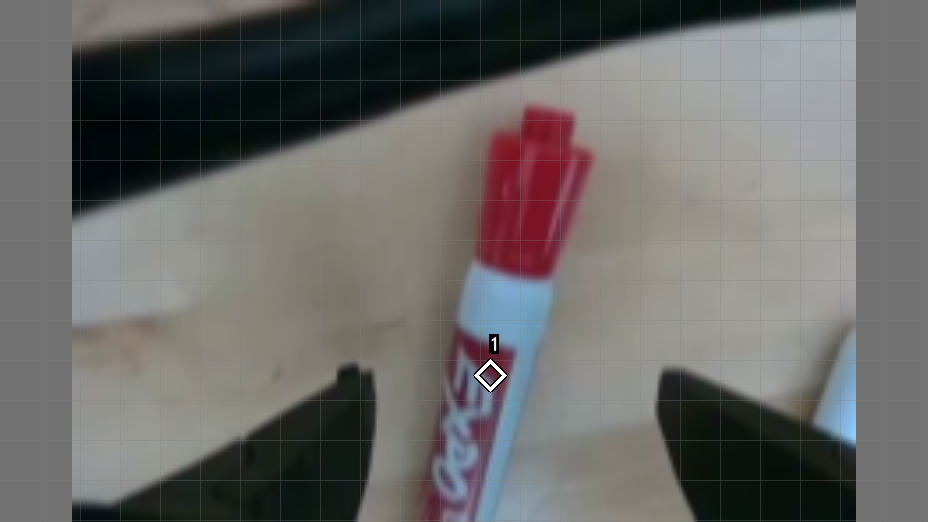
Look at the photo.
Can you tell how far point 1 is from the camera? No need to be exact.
Approx. 0.10 metres
